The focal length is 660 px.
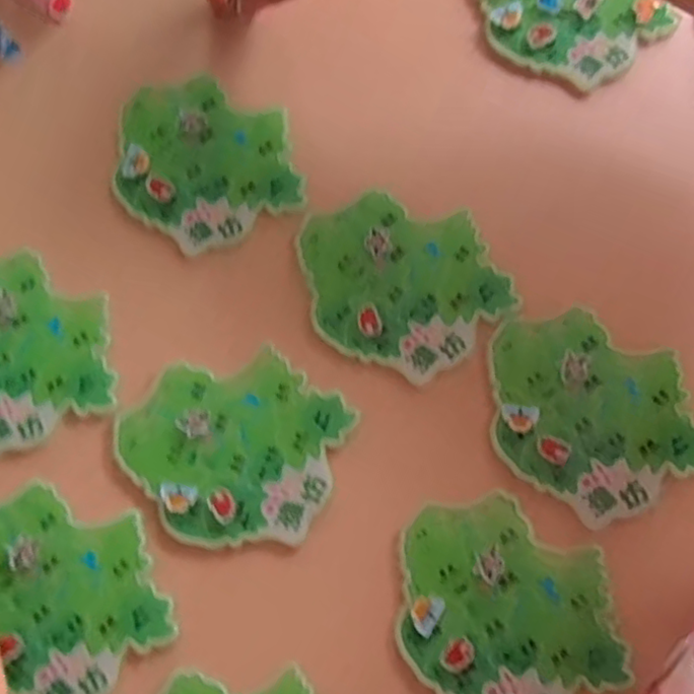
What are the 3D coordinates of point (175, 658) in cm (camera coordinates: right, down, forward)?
(-8.0, 14.6, 30.0)

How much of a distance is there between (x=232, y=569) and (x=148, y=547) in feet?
0.139

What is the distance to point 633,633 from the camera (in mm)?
302

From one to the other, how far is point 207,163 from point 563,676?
1.036ft

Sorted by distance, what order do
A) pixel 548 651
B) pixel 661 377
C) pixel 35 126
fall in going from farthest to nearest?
pixel 35 126 > pixel 661 377 > pixel 548 651

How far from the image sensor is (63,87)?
380mm

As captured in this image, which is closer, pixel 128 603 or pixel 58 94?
pixel 128 603

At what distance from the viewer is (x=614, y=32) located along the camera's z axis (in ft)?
1.265

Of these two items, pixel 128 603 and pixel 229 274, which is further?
pixel 229 274

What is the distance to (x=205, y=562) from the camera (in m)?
0.312

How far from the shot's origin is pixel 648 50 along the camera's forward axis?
38.4cm

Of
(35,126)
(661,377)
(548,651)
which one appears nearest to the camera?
(548,651)

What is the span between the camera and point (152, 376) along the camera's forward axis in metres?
0.336

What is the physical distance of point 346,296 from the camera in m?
0.347

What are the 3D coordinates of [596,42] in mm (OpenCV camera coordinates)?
(143, -174, 384)

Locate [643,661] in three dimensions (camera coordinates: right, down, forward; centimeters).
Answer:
(13.7, 14.5, 29.9)

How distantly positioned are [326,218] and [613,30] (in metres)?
0.201

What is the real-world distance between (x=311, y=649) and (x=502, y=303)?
0.195 metres

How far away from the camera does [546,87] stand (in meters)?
0.380

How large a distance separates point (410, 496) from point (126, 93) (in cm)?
27.6

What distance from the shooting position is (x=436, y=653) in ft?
0.980

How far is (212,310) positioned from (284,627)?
16.2cm

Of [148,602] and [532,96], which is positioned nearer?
[148,602]
